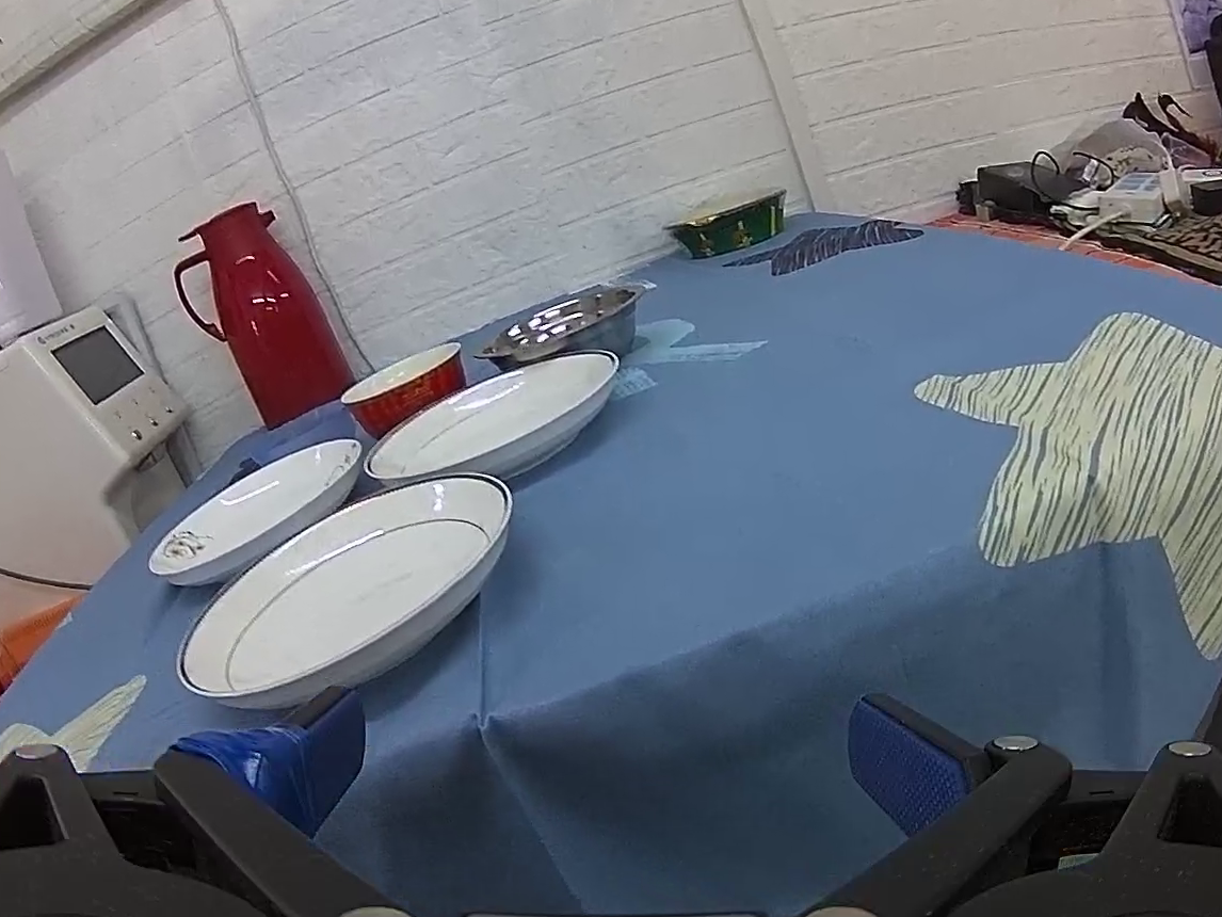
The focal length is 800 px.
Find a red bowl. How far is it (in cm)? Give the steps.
Pixel: (429, 376)
Edges: (355, 418), (460, 356)
Apparent span = sqrt((460 - 355)^2 + (418 - 356)^2) = 122 px
Real span ≈ 9.5 cm
Distance = focal length * real span / apparent span = 800 * 9.5 / 122 = 62.3 cm
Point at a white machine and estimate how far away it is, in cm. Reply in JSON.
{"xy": [37, 464], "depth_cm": 81.9}
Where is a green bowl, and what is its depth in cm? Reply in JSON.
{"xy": [719, 227], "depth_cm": 91.2}
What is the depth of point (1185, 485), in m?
0.25
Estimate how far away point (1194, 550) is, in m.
0.26
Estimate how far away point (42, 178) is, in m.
0.89
